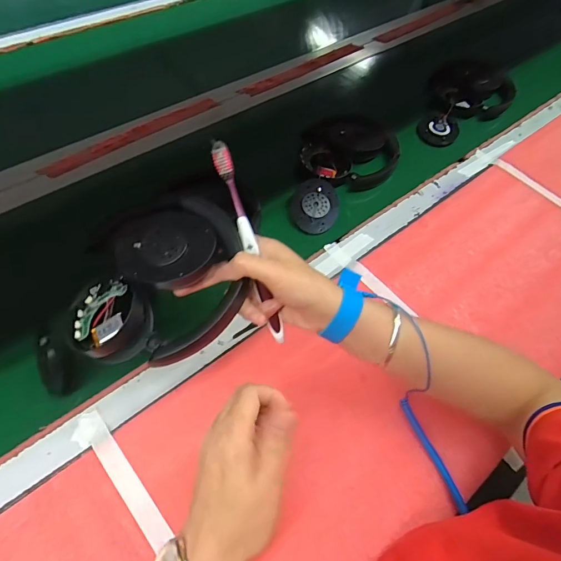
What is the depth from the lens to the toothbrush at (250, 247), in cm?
35.1
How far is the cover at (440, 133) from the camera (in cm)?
67.5
